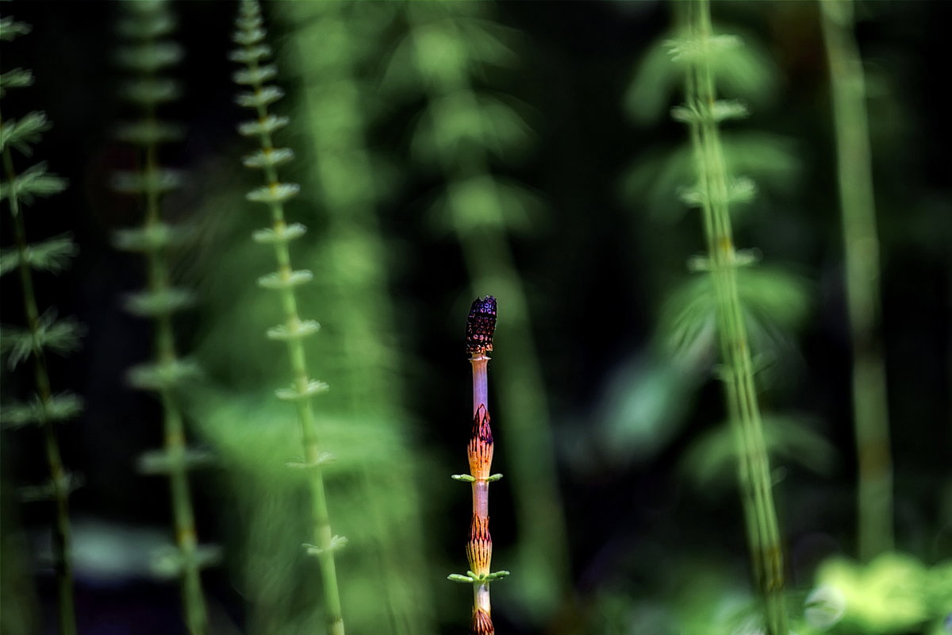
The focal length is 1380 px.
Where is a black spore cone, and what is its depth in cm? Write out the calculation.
Position in the image: (481, 325)
Edge pixels: (476, 352), (485, 296)
Apparent size = √((485 - 476)² + (352 - 296)²) = 57 px
Actual size ≈ 2.0 cm
Distance from the camera = focal length × actual size / apparent size = 1380 × 2.0 / 57 = 48.4 cm
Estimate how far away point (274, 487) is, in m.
0.69
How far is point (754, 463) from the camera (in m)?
0.54
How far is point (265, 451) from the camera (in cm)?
65.9
